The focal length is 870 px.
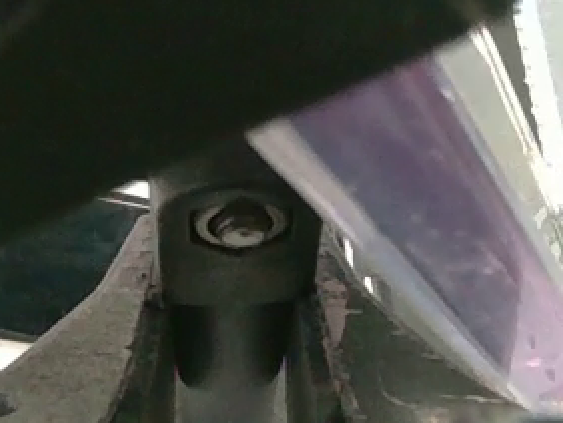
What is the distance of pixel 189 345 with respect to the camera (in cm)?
9.2

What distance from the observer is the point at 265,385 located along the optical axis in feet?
0.27

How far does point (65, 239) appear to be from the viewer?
1.325 ft

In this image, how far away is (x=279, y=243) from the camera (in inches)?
4.15

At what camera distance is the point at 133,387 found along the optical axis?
0.08m

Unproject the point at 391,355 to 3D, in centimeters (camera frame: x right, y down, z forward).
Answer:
(1.1, 1.4, 9.0)

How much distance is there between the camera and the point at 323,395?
3.12 inches

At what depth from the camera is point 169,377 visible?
84 millimetres

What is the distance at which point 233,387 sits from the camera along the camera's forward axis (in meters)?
0.10

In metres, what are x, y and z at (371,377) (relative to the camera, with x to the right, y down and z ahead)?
(0.008, 0.015, 0.084)

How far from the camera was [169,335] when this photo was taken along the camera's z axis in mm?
94
